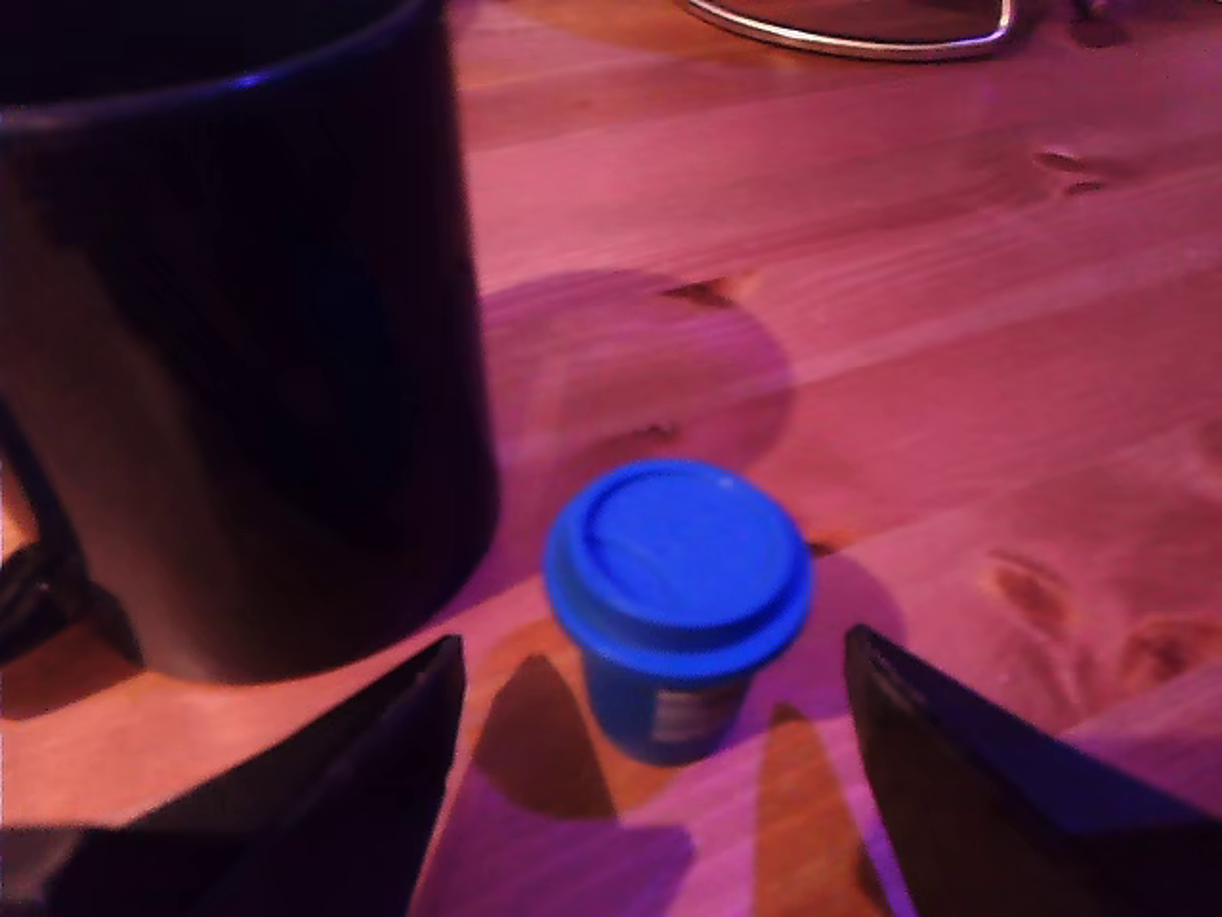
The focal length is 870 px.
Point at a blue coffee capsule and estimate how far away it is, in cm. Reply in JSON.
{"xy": [674, 593], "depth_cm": 10.9}
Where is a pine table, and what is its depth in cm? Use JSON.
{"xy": [993, 289], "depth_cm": 23.5}
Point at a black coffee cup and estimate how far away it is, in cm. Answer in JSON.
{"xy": [239, 323], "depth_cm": 9.9}
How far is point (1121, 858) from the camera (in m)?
0.07
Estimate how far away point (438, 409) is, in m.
0.13
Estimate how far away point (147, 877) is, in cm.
6.3
